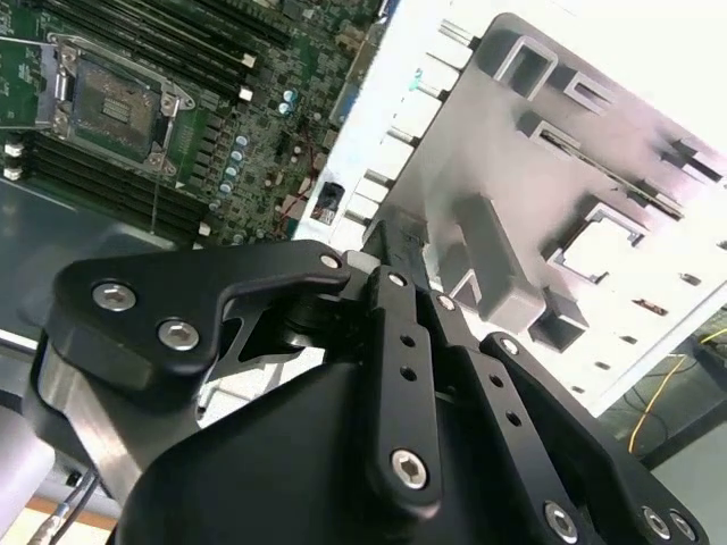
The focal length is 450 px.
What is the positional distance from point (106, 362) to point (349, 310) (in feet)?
0.196

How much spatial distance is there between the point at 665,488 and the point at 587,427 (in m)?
0.017

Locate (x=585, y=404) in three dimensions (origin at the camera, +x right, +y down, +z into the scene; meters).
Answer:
(0.249, 0.151, 0.496)

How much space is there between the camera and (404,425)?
0.073m

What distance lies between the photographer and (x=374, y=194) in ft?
1.235

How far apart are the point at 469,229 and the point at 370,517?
311mm

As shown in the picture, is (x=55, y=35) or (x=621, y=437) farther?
(x=621, y=437)

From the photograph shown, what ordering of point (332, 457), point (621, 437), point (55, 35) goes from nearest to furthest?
point (332, 457) → point (55, 35) → point (621, 437)

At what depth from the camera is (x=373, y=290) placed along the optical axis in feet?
0.386

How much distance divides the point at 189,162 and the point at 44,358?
11.71 inches

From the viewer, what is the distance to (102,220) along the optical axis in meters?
0.368

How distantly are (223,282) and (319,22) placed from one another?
261mm

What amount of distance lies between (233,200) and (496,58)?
22.0 centimetres

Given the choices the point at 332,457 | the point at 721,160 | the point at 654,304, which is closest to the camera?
the point at 332,457

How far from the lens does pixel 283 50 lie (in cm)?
30.0

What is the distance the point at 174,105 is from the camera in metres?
0.321

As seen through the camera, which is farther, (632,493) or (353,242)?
(353,242)

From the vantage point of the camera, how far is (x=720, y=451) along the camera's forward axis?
1591 mm

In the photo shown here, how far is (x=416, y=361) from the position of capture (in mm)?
91

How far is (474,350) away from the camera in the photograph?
0.107 meters

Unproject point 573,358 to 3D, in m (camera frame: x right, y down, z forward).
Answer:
(0.218, 0.092, 0.462)

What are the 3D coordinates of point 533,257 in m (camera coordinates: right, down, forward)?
(0.150, -0.011, 0.393)

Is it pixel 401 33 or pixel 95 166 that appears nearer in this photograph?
pixel 401 33
